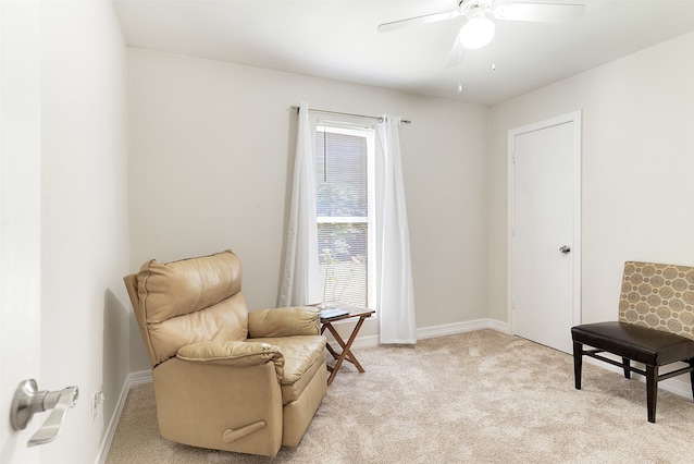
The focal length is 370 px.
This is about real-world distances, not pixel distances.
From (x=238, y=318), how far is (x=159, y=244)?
96 cm

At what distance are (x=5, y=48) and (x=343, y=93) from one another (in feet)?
10.4

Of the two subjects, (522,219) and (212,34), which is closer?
(212,34)

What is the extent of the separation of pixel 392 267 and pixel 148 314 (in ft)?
7.19

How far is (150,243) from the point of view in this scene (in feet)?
9.22

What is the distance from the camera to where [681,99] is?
258 centimetres

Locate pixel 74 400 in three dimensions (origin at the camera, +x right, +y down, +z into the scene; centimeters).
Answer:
(-43, 26, 57)

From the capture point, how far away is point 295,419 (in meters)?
1.86

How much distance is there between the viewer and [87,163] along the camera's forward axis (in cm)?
165

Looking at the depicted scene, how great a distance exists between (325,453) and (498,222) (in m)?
3.10

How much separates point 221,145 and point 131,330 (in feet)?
5.21

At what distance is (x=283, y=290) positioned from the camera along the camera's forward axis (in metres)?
3.11

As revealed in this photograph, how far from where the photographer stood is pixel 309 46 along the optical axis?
2746 mm

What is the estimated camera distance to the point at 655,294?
104 inches

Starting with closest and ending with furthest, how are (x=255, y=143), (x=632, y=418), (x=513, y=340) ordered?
(x=632, y=418), (x=255, y=143), (x=513, y=340)

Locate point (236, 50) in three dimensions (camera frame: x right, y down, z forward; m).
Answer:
(-0.85, -1.39, 2.81)

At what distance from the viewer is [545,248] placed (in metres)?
3.55

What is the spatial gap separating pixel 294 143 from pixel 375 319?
1.84m

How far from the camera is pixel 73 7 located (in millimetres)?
1477

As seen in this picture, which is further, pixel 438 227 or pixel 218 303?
pixel 438 227

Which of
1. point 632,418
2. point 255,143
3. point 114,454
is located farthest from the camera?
point 255,143

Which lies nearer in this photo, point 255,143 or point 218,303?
point 218,303

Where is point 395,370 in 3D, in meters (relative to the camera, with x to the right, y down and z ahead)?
(0.39, 1.13, 2.97)
